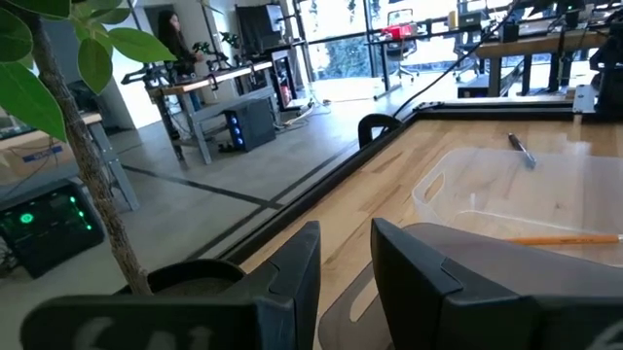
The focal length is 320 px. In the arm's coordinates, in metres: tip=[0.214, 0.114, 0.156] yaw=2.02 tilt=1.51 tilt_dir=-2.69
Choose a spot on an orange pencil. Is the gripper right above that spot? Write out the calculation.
Orange pencil: pixel (591, 238)
Where the gripper would land: below the picture
Offset right in the picture ≈ 0.247 m
Offset up in the picture ≈ 0.173 m
Picture right, in the arm's axes = (cos(yaw), sin(yaw)) = (cos(2.02), sin(2.02)) = (-0.434, 0.901)
Picture up, in the arm's axes = (-sin(yaw), cos(yaw)) = (-0.901, -0.434)
Move = offset right × picture right + offset up × picture up = 0.247 × (-0.434, 0.901) + 0.173 × (-0.901, -0.434) = (-0.263, 0.147) m
Target = tip + move = (0.214, 0.114) + (-0.263, 0.147) = (-0.049, 0.261) m
Length of the move = √((-0.263)² + 0.147²) = 0.301 m
Lined up (within 0.02 m)? 0.301 ≥ 0.02, so no
